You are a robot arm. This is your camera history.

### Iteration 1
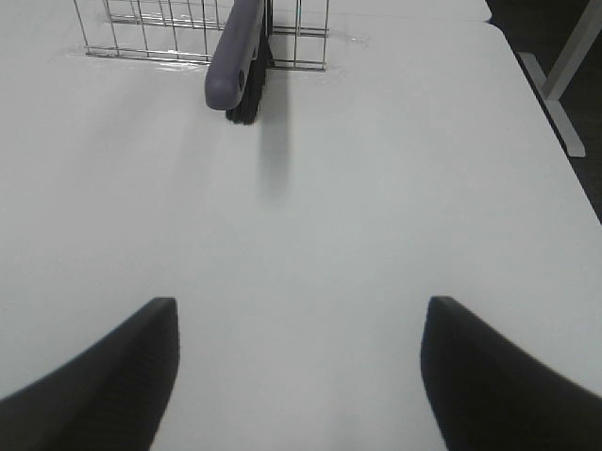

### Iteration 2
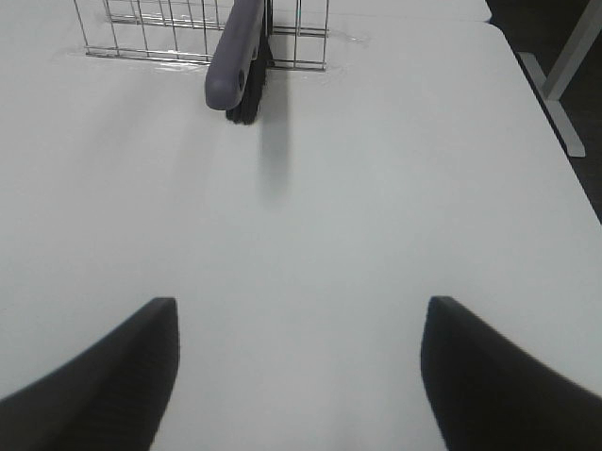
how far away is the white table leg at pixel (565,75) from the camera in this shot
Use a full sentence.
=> The range from the camera to the white table leg at pixel (565,75) is 1635 mm.
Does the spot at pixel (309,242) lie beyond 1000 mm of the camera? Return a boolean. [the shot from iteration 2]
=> false
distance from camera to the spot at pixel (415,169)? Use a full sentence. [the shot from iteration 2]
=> The depth of the spot at pixel (415,169) is 493 mm.
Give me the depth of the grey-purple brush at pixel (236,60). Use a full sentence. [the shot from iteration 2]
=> The distance from the camera to the grey-purple brush at pixel (236,60) is 363 mm.
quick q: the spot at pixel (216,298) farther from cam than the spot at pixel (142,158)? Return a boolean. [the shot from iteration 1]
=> false
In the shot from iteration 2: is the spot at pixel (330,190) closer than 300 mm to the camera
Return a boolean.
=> false
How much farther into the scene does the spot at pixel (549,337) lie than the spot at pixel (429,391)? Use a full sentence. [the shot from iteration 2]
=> The range offset of the spot at pixel (549,337) beyond the spot at pixel (429,391) is 267 mm.
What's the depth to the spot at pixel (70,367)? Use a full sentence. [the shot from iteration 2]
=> The estimated depth of the spot at pixel (70,367) from the camera is 83 mm.
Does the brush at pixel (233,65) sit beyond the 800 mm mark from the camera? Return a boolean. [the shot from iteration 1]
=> false
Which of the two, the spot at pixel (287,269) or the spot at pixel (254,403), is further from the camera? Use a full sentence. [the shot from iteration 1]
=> Comparing the spot at pixel (254,403) and the spot at pixel (287,269), the more distant object is the spot at pixel (287,269).
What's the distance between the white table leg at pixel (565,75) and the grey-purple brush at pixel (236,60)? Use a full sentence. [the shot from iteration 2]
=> As the crow flies, the white table leg at pixel (565,75) to the grey-purple brush at pixel (236,60) is 1645 mm.
